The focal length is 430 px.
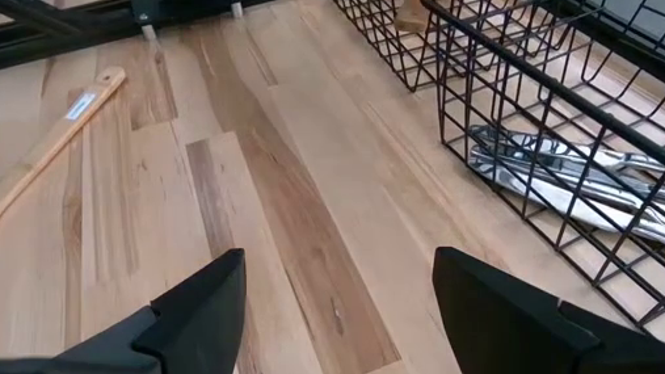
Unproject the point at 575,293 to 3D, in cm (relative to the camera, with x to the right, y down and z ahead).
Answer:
(14.4, 6.3, 25.9)

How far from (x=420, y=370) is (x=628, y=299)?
0.431 ft

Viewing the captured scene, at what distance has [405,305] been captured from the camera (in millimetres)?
258

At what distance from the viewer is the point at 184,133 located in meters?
0.370

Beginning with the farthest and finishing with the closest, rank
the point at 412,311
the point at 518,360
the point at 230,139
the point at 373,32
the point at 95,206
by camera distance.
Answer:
the point at 373,32 → the point at 230,139 → the point at 95,206 → the point at 412,311 → the point at 518,360

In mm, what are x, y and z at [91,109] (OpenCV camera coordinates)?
(-228, -73, 389)

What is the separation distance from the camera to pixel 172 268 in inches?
11.02

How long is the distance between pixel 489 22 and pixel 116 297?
1.437 feet

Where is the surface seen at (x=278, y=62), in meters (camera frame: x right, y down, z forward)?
(-0.056, -0.128, 0.437)

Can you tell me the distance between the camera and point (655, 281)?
10.34 inches

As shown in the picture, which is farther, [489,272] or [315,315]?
[315,315]

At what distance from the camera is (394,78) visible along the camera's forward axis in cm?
41.0

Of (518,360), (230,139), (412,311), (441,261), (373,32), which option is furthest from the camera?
(373,32)

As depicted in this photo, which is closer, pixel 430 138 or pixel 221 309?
pixel 221 309

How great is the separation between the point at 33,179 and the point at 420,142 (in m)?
0.322

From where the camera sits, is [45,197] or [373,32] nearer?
[45,197]

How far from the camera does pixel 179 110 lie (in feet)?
1.285

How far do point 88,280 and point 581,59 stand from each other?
1.500 feet

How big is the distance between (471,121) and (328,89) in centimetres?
13.1

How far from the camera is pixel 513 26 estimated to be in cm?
45.8

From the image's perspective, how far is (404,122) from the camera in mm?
366

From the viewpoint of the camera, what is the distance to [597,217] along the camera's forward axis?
28.6cm

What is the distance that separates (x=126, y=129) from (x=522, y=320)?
38.4cm
